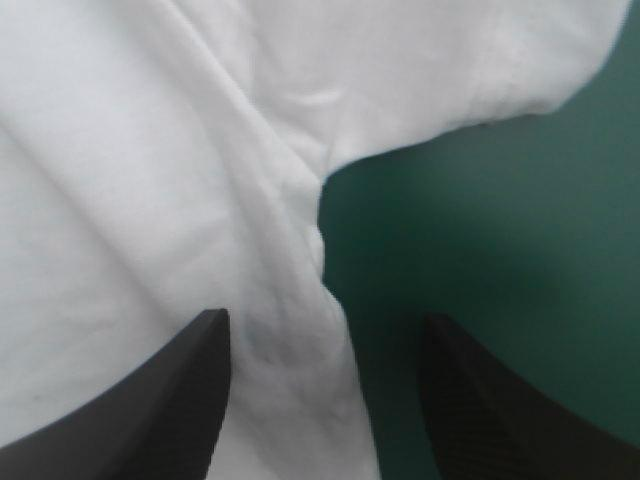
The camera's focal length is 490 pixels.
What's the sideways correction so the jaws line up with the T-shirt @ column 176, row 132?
left: 1.5 inches

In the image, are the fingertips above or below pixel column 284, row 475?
above

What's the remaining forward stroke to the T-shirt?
0.9 inches

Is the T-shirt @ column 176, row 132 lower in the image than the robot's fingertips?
no

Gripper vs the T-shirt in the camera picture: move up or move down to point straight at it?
up

